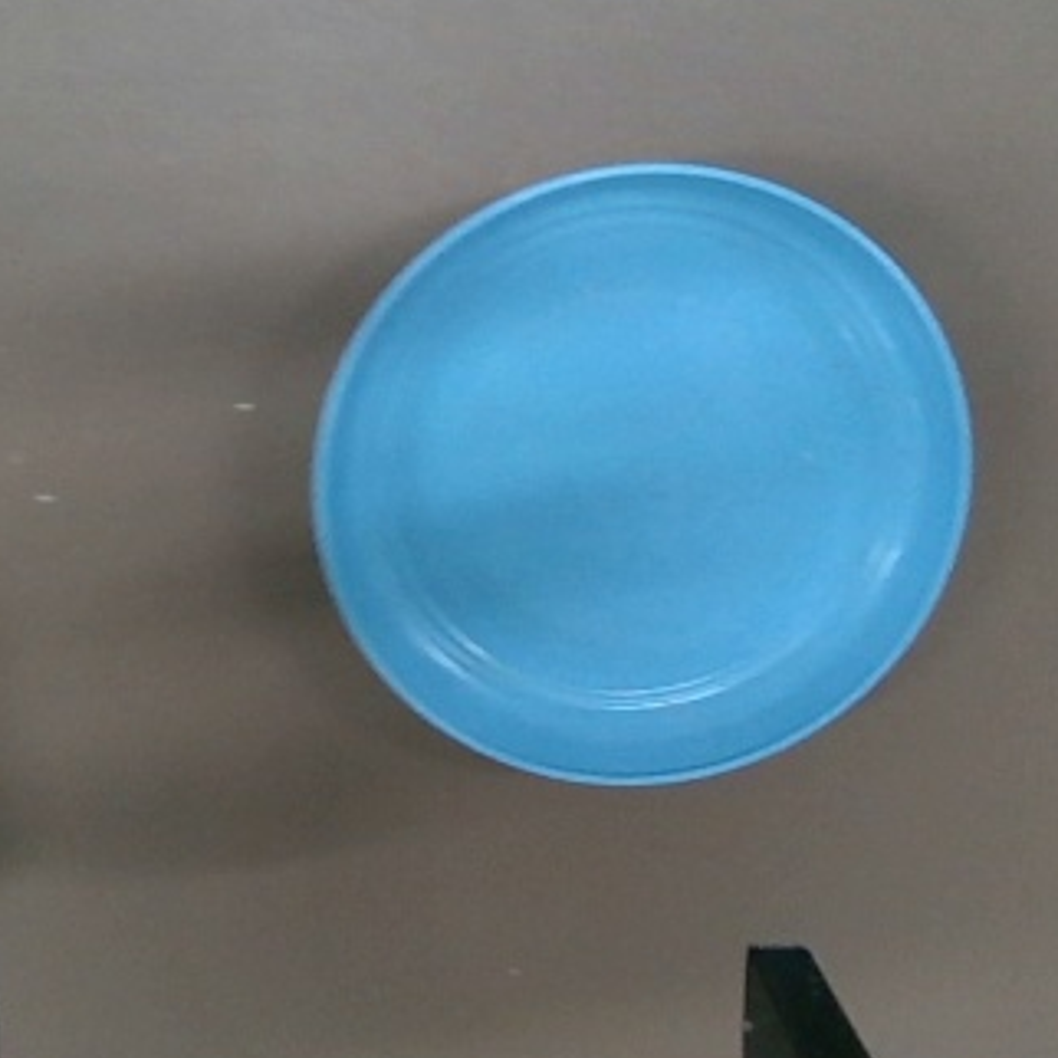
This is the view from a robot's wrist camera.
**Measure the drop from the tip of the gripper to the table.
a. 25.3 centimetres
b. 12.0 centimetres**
a

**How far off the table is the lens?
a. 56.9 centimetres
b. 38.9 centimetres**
b

